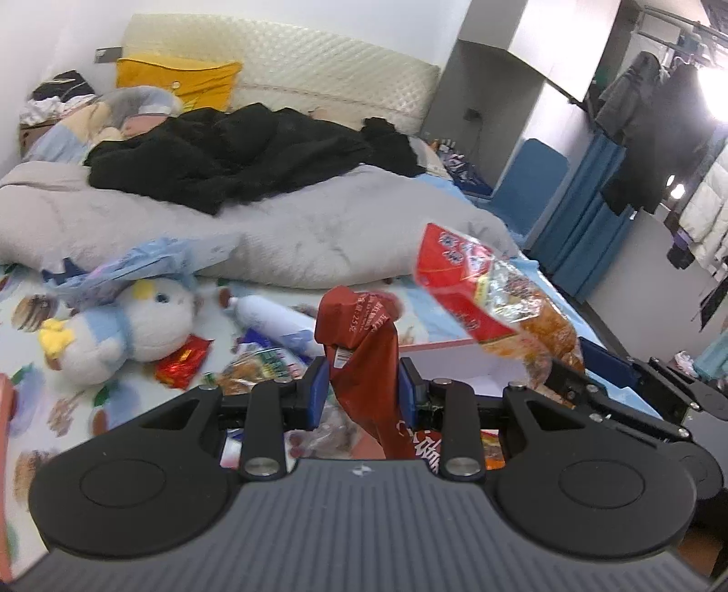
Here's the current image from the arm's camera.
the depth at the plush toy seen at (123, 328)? 37 cm
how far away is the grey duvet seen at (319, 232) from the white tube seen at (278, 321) 26 cm
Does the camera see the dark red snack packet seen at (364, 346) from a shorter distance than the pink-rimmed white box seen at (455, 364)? yes
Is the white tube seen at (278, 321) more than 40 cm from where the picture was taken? yes
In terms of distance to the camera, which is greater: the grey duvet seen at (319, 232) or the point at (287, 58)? the point at (287, 58)
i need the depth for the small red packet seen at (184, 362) 43 cm
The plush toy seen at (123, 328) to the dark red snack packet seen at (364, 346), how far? 39 cm
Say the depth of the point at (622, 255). 190 cm
